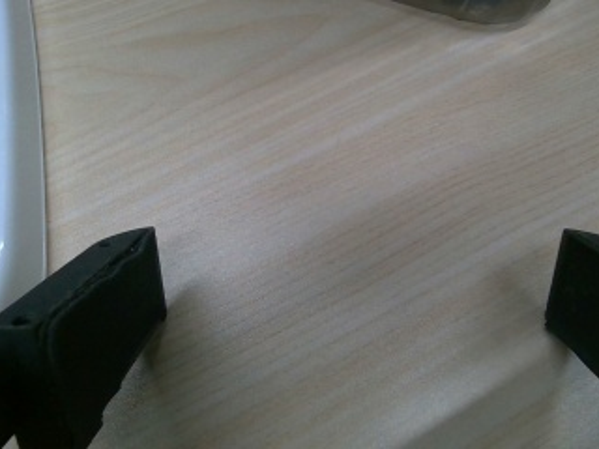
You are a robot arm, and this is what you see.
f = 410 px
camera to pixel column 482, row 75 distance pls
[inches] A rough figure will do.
Around 5 inches
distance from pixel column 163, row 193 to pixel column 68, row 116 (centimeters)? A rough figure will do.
Around 4 centimeters
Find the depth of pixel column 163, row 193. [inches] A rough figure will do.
Around 5 inches
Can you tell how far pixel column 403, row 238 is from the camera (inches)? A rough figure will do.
Around 4 inches
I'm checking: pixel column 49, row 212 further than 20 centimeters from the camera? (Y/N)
N
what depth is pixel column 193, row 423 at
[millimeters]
Around 91 millimeters
